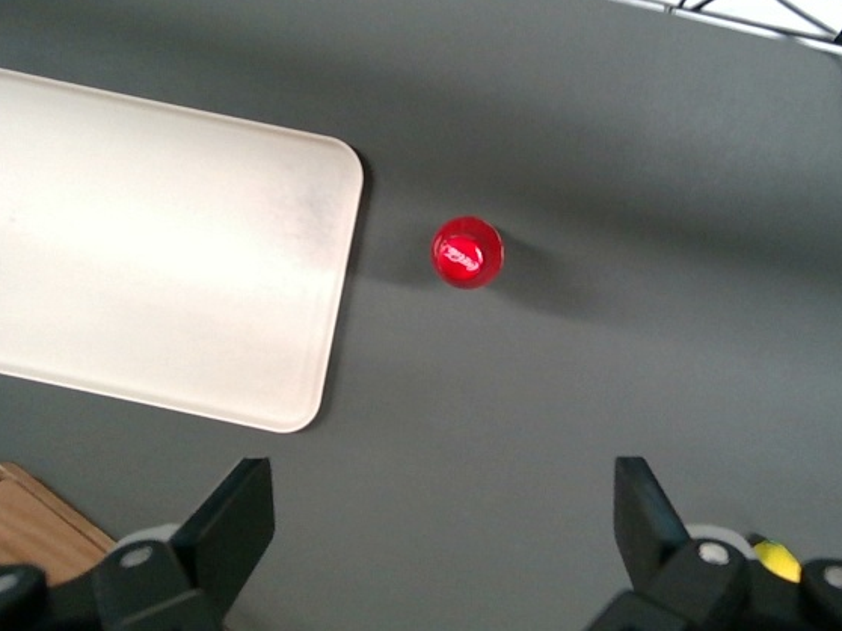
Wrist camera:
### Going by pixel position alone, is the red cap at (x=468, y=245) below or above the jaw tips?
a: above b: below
a

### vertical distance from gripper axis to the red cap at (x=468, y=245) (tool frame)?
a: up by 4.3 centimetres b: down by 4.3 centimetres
a

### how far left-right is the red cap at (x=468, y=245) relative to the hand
Right by 0.6 centimetres.

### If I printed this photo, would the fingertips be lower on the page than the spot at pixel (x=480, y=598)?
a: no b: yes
a

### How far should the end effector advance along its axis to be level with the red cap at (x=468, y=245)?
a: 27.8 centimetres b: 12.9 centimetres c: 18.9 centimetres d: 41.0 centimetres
c

